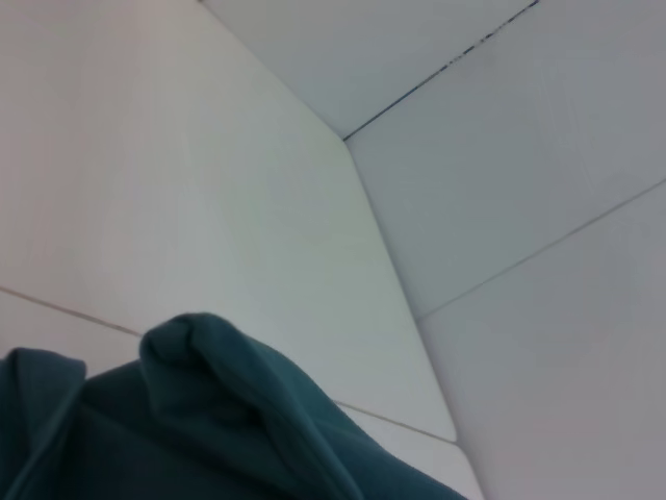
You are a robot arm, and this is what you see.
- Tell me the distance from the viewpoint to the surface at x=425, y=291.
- 97.1 cm
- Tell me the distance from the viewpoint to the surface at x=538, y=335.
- 85.7 cm
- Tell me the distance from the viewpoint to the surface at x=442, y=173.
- 101.5 cm
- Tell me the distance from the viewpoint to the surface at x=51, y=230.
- 40.9 cm
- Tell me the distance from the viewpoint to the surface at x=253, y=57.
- 95.0 cm
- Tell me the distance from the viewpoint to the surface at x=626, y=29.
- 90.3 cm
